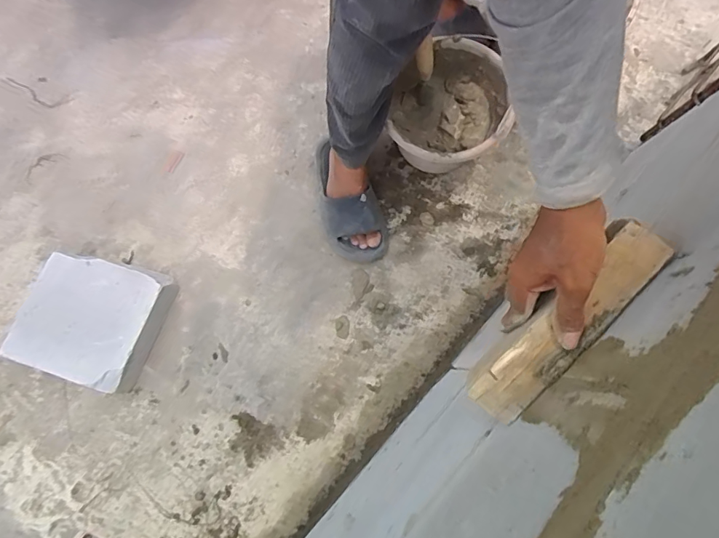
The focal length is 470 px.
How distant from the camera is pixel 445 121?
90.7 cm

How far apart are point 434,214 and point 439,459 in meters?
0.546

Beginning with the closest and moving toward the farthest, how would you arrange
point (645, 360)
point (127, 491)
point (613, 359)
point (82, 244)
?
point (645, 360)
point (613, 359)
point (127, 491)
point (82, 244)

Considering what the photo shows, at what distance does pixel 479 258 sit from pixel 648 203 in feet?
1.337

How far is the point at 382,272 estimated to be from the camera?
923 millimetres

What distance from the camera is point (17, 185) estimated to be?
971 millimetres

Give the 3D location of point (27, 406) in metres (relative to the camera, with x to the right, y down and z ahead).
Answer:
(-0.598, 0.247, 0.892)

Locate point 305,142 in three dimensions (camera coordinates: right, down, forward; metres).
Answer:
(-0.110, -0.261, 0.963)

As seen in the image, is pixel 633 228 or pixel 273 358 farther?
pixel 273 358

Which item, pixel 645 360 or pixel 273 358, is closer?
pixel 645 360

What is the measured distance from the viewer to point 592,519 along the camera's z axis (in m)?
0.235

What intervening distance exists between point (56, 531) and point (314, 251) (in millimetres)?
647

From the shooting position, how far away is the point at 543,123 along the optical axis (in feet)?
1.074

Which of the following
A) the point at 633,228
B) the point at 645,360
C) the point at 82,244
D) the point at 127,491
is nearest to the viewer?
the point at 645,360

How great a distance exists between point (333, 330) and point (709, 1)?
1222 mm

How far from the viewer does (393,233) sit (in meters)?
0.936

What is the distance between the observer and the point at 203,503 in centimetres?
85.4

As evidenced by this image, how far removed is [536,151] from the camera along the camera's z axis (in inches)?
13.78

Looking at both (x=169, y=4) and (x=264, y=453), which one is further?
(x=169, y=4)

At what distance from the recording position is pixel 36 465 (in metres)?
0.876

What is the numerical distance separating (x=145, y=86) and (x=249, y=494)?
836 millimetres

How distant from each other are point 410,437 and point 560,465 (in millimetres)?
443

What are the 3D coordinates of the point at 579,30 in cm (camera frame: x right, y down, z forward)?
(14.1, -15.3, 28.9)
